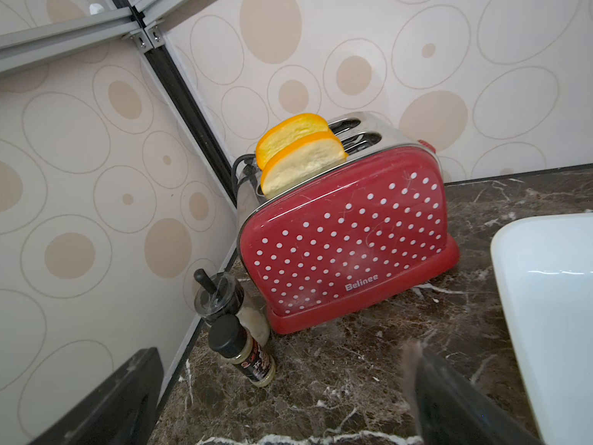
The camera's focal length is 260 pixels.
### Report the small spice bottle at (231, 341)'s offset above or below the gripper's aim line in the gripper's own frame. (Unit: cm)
Down 15.5 centimetres

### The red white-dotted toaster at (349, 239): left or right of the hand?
Right

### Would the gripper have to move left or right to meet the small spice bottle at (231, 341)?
Left

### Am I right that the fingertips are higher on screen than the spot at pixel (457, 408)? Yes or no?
Yes

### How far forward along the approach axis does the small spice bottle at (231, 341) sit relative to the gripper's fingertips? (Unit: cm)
13.0 centimetres

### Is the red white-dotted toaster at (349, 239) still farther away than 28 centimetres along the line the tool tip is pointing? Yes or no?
No

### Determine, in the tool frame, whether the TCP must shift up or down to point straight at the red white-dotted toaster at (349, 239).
Down

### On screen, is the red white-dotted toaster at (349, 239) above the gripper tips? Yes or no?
Yes

